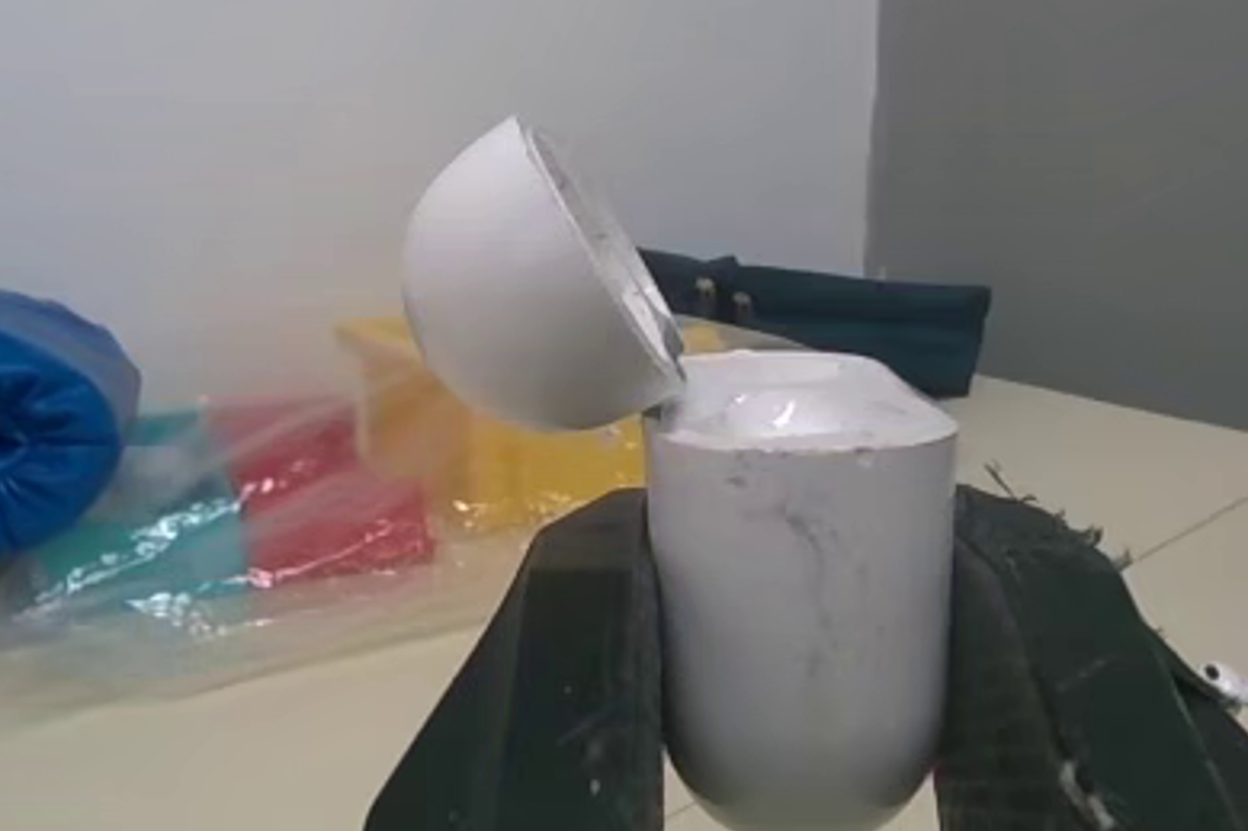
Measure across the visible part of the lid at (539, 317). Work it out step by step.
Actual span ≈ 1.9 cm
Edge pixels: (444, 173), (609, 422)
Span in pixels = √((609 − 444)² + (422 − 173)²) = 299 px
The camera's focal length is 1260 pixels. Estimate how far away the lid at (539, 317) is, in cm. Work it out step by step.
Distance = focal length × actual span / span in pixels = 1260 × 1.9 / 299 = 8.0 cm
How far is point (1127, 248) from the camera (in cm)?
84.7
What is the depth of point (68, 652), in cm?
41.0
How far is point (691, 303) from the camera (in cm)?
70.6
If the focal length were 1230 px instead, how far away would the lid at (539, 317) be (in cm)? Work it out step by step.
Distance = focal length × actual span / span in pixels = 1230 × 1.9 / 299 = 7.8 cm
